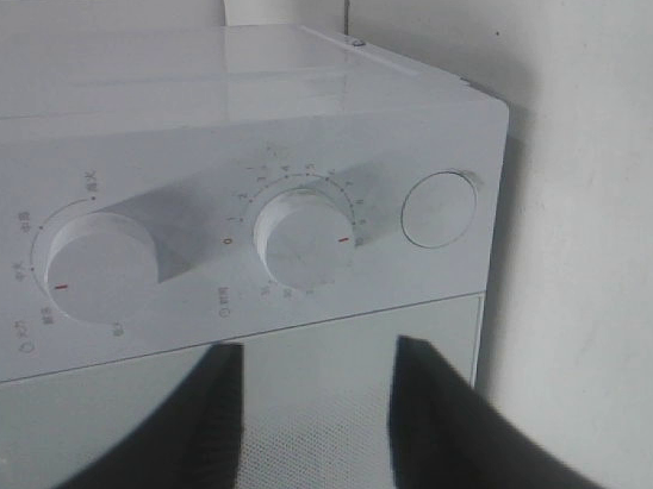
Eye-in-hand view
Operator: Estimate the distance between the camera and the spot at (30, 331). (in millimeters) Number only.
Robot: 223
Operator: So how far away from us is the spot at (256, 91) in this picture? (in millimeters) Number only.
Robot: 255
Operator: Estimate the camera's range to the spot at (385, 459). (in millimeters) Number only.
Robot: 314
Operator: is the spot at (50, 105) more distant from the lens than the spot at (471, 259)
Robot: Nope
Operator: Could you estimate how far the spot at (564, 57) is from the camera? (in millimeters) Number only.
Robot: 238
